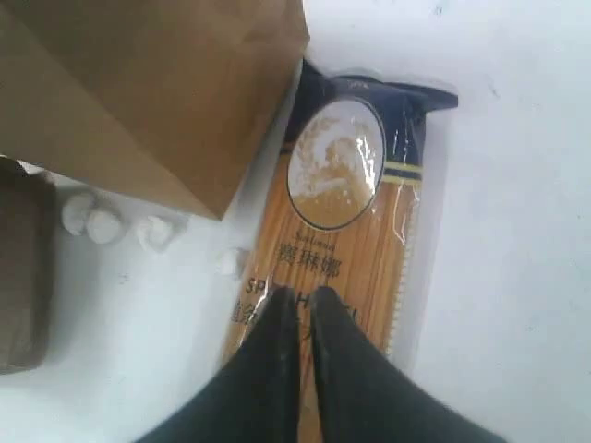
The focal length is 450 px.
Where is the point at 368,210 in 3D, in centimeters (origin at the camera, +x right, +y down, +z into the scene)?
(4.0, 0.5, 24.6)

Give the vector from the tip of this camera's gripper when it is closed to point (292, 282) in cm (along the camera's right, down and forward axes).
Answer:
(-0.3, 0.9, 11.6)

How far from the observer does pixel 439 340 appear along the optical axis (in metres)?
0.24

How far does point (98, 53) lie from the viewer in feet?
0.48

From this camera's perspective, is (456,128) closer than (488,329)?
No

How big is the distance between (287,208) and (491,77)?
155mm

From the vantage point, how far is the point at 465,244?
0.26 meters

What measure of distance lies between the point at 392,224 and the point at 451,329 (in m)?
0.06

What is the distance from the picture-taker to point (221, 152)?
0.806ft

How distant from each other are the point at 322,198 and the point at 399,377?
0.17 metres

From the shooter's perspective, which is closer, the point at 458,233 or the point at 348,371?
the point at 348,371

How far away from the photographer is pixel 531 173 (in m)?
0.26

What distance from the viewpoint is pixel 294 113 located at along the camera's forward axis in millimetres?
277

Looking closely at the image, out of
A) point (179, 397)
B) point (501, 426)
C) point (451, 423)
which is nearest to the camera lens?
point (451, 423)

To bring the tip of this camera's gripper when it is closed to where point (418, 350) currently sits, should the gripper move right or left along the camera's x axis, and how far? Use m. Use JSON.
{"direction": "right", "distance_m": 0.064}

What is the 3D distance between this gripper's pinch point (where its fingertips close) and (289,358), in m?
0.04

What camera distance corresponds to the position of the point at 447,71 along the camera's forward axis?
0.29 m

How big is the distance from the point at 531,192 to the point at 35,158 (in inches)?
10.67

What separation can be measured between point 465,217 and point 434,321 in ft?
0.20

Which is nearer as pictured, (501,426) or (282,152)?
(501,426)

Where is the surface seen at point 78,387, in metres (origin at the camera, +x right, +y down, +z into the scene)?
(-0.125, 0.108, 0.267)

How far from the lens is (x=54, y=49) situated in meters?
0.14

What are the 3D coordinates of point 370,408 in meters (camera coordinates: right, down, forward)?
(0.011, 0.030, 0.066)

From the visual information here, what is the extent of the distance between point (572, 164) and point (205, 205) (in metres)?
0.21

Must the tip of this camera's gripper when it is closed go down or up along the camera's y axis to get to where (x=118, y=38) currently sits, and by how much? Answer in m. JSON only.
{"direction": "up", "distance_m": 0.087}

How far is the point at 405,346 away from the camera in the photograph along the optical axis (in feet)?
0.80

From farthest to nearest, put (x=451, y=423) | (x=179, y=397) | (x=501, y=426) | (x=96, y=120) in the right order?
(x=179, y=397), (x=501, y=426), (x=96, y=120), (x=451, y=423)
